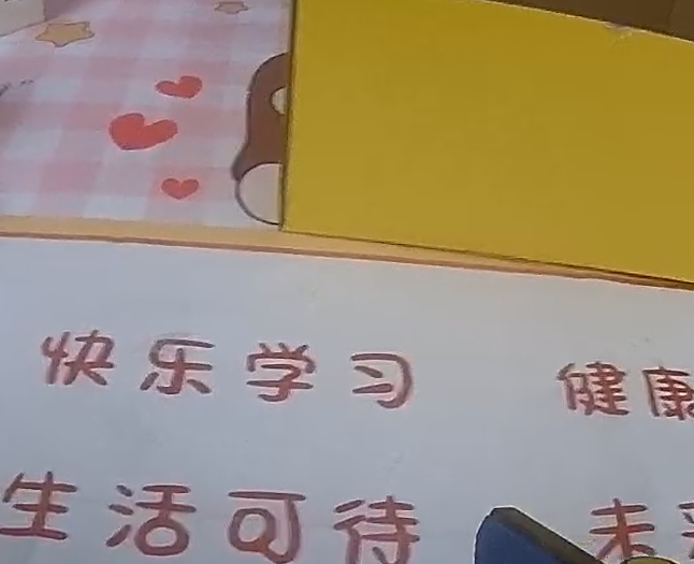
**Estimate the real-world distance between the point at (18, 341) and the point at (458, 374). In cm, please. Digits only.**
16.8

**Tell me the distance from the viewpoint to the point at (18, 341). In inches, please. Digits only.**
11.2

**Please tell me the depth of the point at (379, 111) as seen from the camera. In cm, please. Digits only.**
30.4

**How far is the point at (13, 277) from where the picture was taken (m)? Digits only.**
0.309

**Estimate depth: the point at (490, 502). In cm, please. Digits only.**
26.5

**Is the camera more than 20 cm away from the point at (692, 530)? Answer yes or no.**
yes

